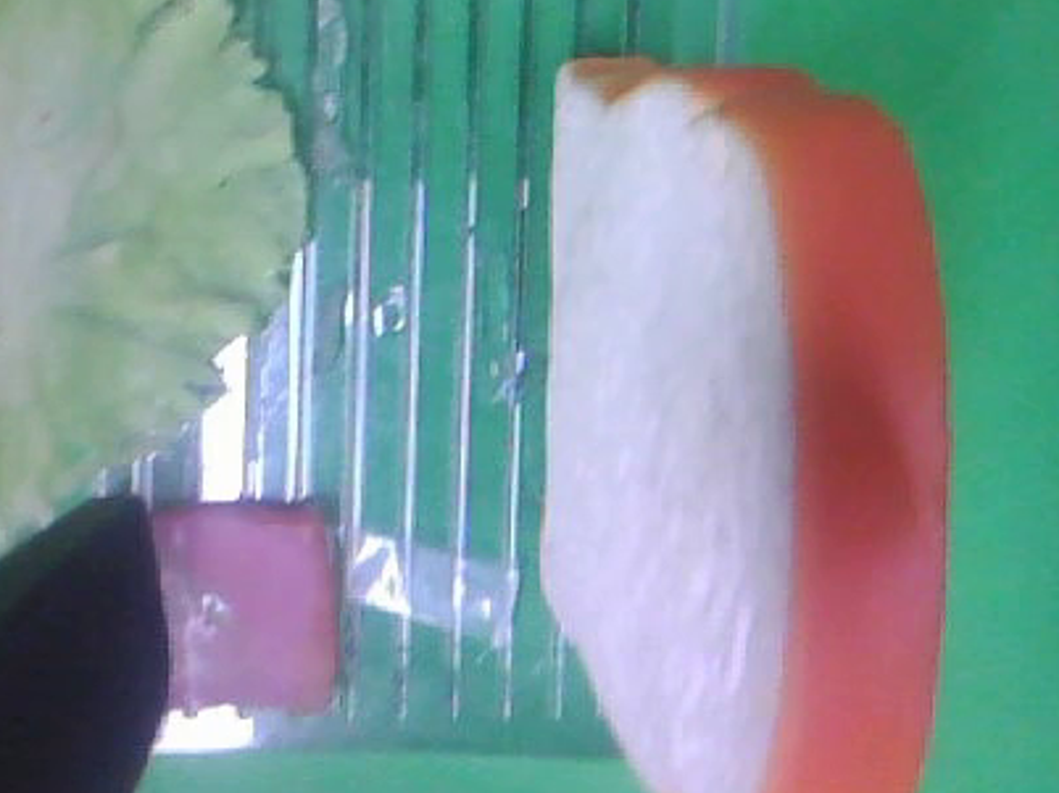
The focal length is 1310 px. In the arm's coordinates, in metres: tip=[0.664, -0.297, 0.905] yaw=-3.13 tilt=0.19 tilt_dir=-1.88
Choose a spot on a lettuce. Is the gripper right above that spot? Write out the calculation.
Lettuce: pixel (43, 180)
Going straight down, the gripper lands at: (560, 246)
Error right in the image ≈ -0.094 m
Error up in the image ≈ 0.016 m
Image right, in the arm's axes = (cos(yaw), sin(yaw)) = (cos(-3.13), sin(-3.13)) = (-1.000, -0.012)
Image up, in the arm's axes = (-sin(yaw), cos(yaw)) = (0.012, -1.000)
Move = error right × image right + error up × image up = -0.094 × (-1.000, -0.012) + 0.016 × (0.012, -1.000) = (0.094, -0.015) m
New position = tip + move = (0.664, -0.297) + (0.094, -0.015) = (0.758, -0.312) m
Length of the move = √(0.094² + (-0.015)²) = 0.095 m
Lined up (within 0.02 m)? 0.095 ≥ 0.02, so no
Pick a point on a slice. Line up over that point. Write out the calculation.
Slice: pixel (744, 517)
Going straight down, the gripper lands at: (560, 246)
Error right in the image ≈ 0.018 m
Error up in the image ≈ -0.010 m
Image right, in the arm's axes = (cos(yaw), sin(yaw)) = (cos(-3.13), sin(-3.13)) = (-1.000, -0.012)
Image up, in the arm's axes = (-sin(yaw), cos(yaw)) = (0.012, -1.000)
Move = error right × image right + error up × image up = 0.018 × (-1.000, -0.012) + (-0.010) × (0.012, -1.000) = (-0.018, 0.010) m
New position = tip + move = (0.664, -0.297) + (-0.018, 0.010) = (0.646, -0.287) m
Length of the move = √((-0.018)² + 0.010²) = 0.021 m
Lined up already (within 0.02 m)? 0.021 ≥ 0.02, so no
